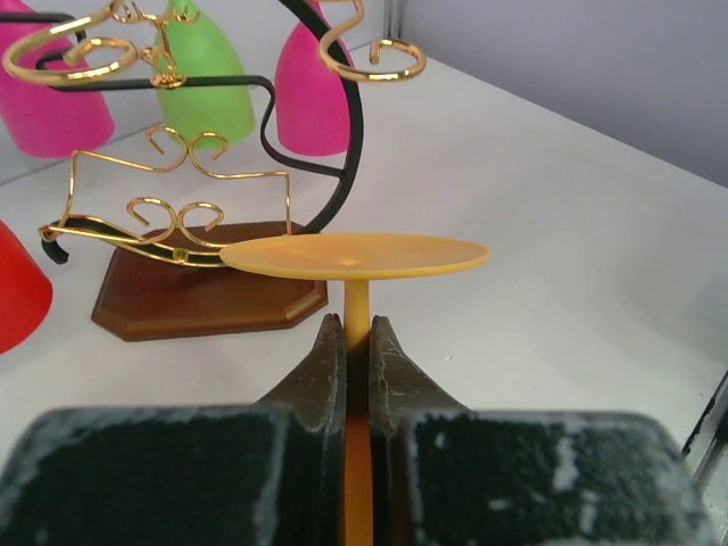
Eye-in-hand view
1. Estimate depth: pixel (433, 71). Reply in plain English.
Pixel (433, 71) is at a depth of 0.753 meters.
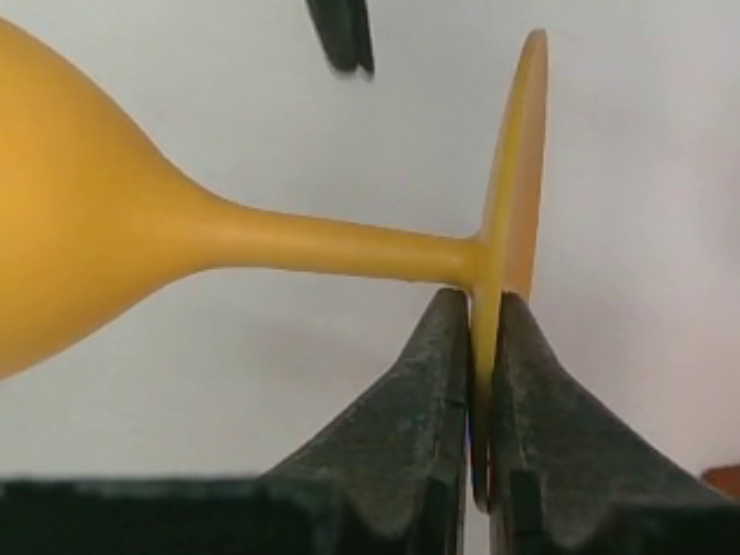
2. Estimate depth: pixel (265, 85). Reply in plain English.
Pixel (265, 85) is at a depth of 0.400 meters.
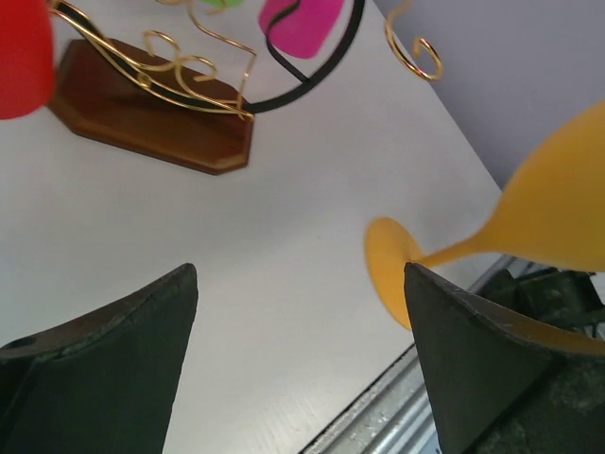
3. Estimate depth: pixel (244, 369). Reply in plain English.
Pixel (244, 369) is at a depth of 0.358 meters.
